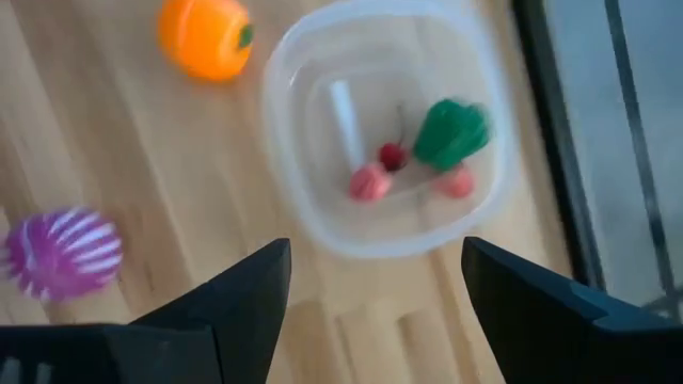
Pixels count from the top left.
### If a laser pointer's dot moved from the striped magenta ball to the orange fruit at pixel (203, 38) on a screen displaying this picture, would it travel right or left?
right

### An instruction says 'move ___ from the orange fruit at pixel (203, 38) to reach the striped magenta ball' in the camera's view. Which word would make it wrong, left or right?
right

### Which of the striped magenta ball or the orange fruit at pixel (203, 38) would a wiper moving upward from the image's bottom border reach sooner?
the striped magenta ball

